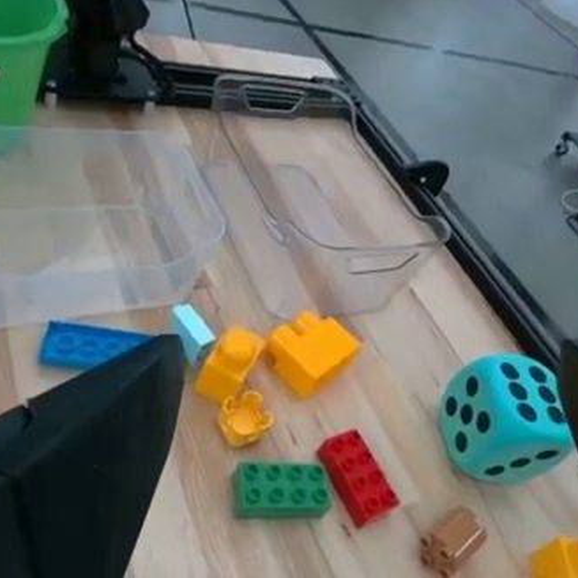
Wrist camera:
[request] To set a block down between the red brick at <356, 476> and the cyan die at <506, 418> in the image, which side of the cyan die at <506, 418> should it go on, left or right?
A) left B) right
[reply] A)
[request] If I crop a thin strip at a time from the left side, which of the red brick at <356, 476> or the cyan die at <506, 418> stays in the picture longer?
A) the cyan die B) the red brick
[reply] A)
